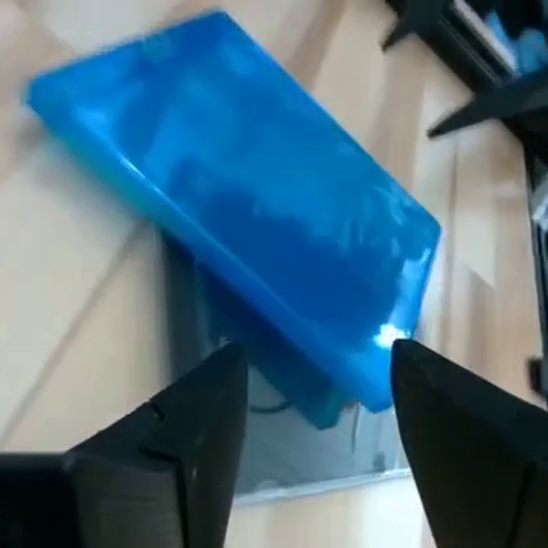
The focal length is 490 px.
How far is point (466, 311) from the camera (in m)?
0.305
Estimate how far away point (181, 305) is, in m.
0.184
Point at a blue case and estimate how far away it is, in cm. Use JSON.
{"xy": [178, 111], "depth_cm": 19.2}
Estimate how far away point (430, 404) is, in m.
0.084
